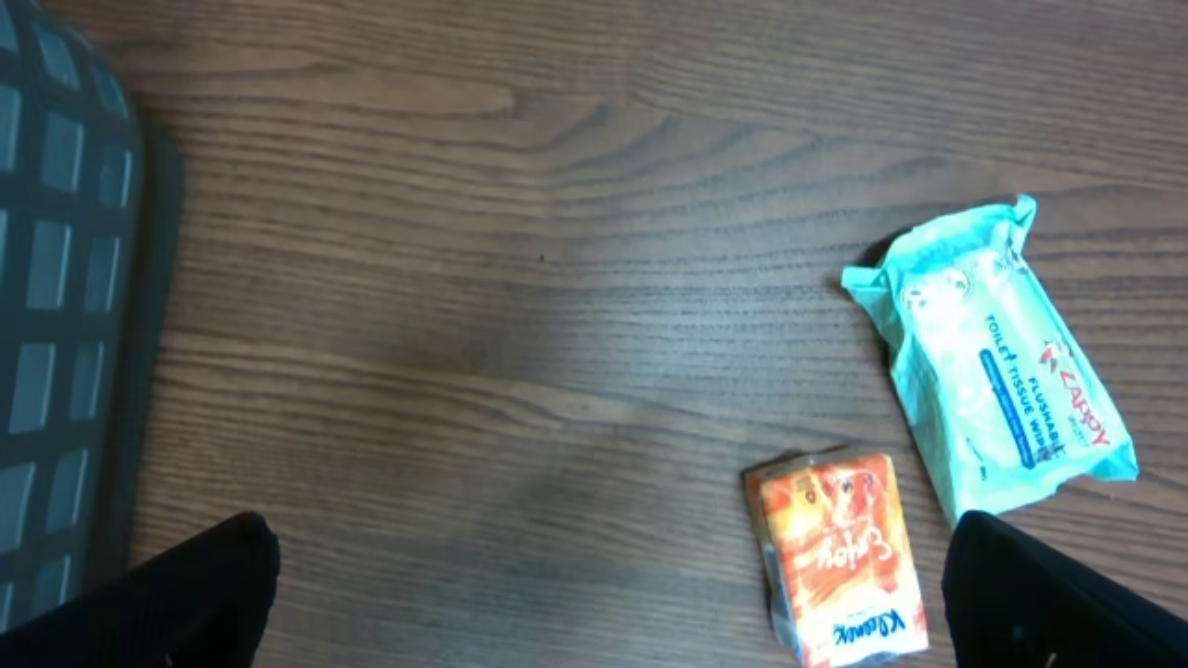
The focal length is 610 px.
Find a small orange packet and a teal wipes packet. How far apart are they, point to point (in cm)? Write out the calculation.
Small orange packet: at (823, 498), depth: about 22.3 cm
Teal wipes packet: at (1008, 407), depth: about 22.5 cm
Offset in the image plane: about 7.9 cm
Depth offset = 22.5 - 22.3 = 0.2 cm
Distance = sqrt(offset in the image plane^2 + depth offset^2) = sqrt(7.9^2 + 0.2^2) = 7.9 cm
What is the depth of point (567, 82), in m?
0.255
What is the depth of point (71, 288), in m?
0.186
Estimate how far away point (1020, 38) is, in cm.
25.8
